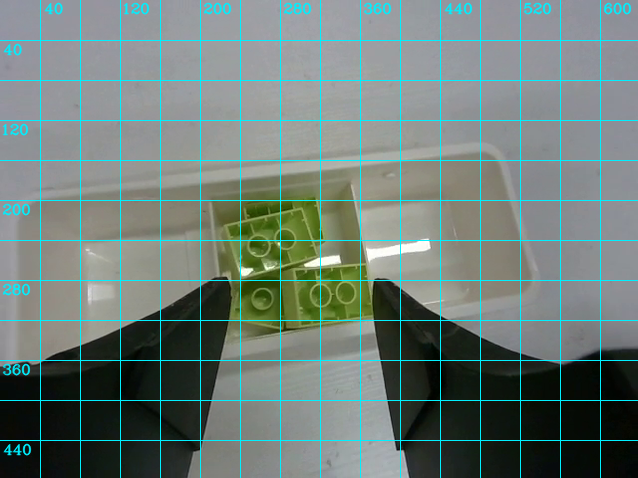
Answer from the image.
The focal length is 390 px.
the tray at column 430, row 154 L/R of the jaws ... right
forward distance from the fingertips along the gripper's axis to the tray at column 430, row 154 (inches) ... 4
